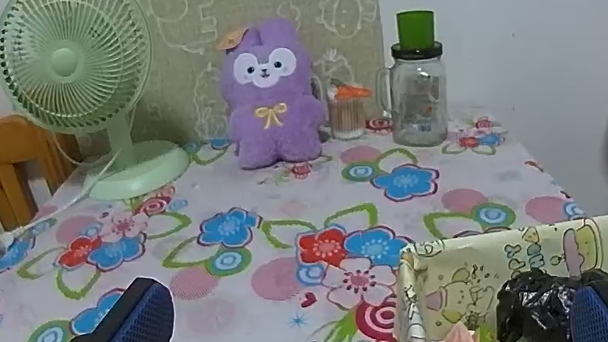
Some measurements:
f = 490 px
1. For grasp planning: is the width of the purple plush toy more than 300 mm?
No.
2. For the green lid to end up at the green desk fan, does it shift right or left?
Left.
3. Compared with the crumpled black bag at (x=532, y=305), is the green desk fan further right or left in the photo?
Left.
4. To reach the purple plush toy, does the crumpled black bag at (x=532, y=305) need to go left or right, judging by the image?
Left.
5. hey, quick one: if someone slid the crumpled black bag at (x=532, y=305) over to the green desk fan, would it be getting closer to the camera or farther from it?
Farther.
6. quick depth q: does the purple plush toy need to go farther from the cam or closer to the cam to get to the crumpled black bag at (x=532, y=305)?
Closer.
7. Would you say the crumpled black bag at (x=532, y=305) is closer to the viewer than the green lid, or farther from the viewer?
Closer.
